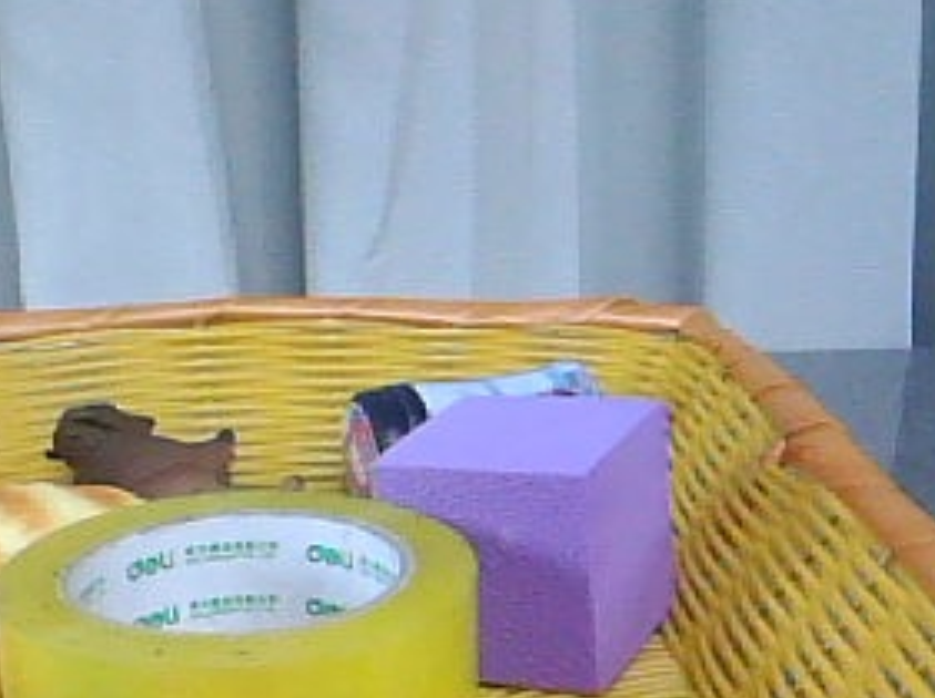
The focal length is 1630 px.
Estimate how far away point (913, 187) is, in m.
0.723
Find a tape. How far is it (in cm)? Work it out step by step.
Pixel: (261, 649)
Edge pixels: (1, 654), (477, 654)
Size in pixels = 477 - 1 = 476 px
Physical size ≈ 10.2 cm
Distance = focal length * physical size / size in pixels = 1630 * 10.2 / 476 = 34.9 cm
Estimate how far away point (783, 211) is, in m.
0.727
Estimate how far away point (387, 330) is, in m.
0.577
